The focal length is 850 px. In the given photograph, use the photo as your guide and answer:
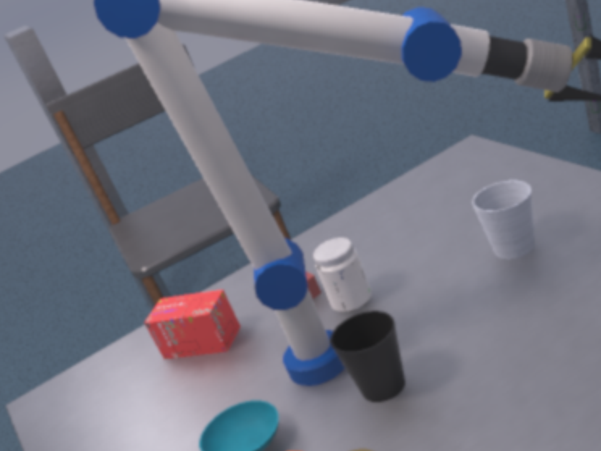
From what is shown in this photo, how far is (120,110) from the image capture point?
2480mm

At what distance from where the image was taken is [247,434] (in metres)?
1.147

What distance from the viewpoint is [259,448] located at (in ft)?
3.526

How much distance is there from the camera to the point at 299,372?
3.887 ft

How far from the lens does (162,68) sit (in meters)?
1.005

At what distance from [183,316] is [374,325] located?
349 millimetres

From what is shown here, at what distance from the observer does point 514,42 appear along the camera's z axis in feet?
3.404

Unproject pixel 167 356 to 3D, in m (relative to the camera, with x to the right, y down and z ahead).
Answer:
(-0.218, 0.215, 1.394)

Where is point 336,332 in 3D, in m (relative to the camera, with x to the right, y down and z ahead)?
(0.048, 0.142, 1.123)

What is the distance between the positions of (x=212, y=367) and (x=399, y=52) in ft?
1.921

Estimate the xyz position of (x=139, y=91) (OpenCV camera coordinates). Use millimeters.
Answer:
(-455, -377, 2483)

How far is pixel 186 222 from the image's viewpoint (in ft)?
7.840

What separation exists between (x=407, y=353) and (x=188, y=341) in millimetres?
376

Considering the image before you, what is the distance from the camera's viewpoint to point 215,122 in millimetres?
1048

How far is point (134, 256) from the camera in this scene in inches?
90.97
